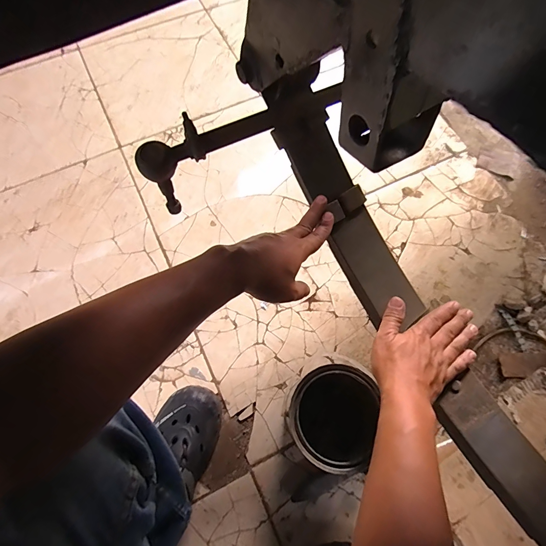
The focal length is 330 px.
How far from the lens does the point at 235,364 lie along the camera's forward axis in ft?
2.197

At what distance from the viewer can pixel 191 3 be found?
1.017 meters

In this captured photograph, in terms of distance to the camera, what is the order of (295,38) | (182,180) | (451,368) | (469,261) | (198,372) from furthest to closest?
(182,180)
(469,261)
(198,372)
(451,368)
(295,38)

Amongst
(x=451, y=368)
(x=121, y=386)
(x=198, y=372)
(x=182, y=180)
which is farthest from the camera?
(x=182, y=180)

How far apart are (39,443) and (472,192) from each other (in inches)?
36.26

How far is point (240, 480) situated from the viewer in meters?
0.595

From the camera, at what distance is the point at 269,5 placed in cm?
27.5

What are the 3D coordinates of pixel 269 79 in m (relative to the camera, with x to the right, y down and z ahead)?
(-0.003, -0.202, 0.344)

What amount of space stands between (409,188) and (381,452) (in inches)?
26.20

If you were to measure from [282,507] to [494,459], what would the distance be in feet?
1.199

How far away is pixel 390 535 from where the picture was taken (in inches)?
10.17

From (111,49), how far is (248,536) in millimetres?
1262

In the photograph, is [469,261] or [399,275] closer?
[399,275]

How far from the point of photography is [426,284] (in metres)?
0.727

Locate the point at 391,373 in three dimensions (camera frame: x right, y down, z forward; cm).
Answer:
(13.0, 11.0, 36.2)

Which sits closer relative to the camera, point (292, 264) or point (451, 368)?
point (292, 264)

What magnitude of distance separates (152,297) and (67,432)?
0.332 ft

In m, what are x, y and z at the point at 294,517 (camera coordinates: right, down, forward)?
(0.037, 0.425, 0.574)

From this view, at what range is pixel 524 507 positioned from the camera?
369 mm

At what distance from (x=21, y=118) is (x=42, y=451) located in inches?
40.34

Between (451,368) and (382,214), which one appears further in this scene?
(382,214)

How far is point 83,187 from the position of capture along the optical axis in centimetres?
81.6

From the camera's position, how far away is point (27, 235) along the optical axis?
2.484 ft
